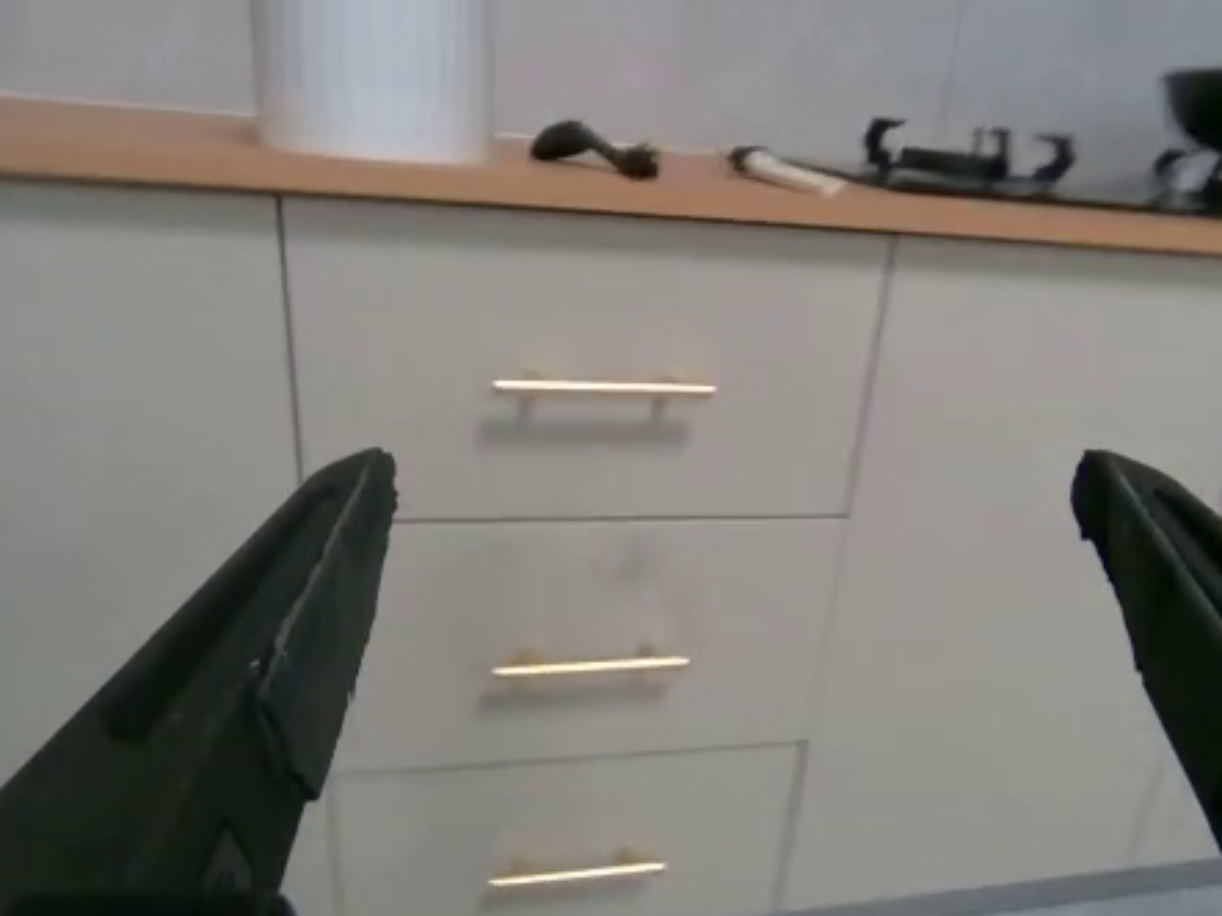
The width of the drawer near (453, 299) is 0.214 metres.
